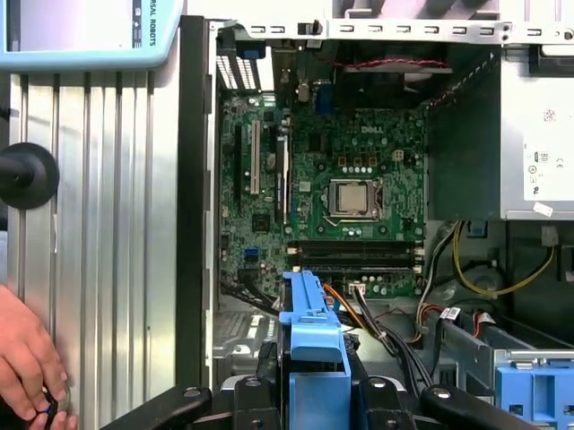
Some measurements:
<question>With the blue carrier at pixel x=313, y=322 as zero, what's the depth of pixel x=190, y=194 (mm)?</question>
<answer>Around 133 mm</answer>
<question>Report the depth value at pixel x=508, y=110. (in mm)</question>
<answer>Around 287 mm</answer>
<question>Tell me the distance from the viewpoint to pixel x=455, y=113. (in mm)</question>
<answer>Around 368 mm</answer>
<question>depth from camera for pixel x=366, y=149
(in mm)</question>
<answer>Around 428 mm</answer>
